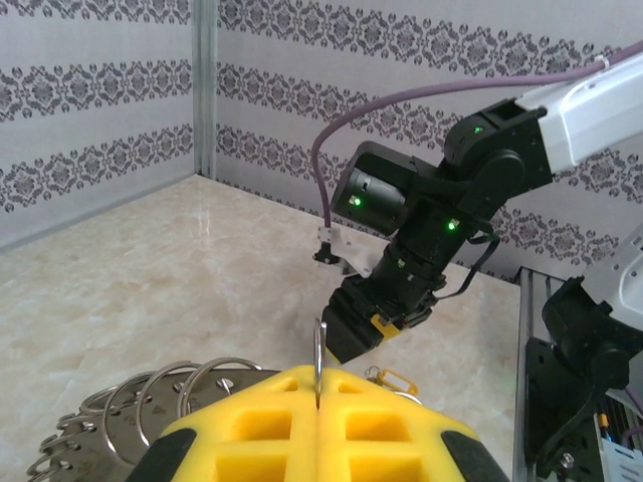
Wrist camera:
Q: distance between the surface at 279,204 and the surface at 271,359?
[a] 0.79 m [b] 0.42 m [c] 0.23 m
[b] 0.42 m

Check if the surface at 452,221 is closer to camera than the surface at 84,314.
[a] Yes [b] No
[a] Yes

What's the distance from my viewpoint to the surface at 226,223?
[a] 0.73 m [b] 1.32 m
[a] 0.73 m

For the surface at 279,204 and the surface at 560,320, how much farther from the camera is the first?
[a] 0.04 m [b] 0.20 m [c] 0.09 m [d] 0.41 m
[d] 0.41 m

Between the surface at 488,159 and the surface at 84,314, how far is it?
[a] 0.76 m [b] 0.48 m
[b] 0.48 m

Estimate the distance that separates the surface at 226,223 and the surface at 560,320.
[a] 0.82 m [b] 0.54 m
[b] 0.54 m

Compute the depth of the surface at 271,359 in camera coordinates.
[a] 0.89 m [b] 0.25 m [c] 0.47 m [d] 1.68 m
[c] 0.47 m

